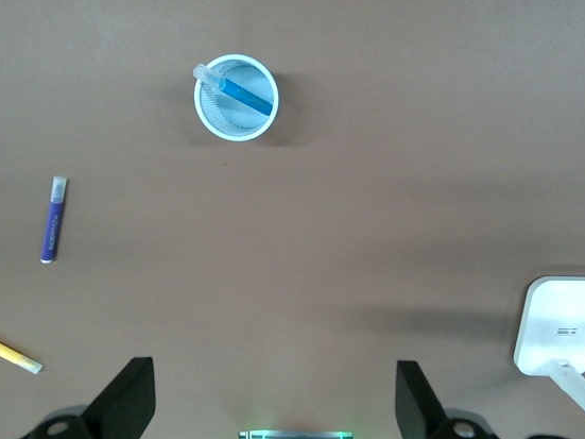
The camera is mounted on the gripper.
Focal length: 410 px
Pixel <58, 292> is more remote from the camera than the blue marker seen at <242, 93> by 16.2 centimeters.
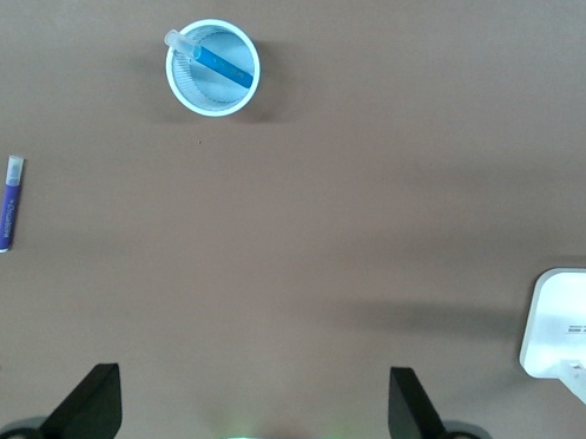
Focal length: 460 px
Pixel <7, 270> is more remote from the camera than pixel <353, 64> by 8.5 centimeters.
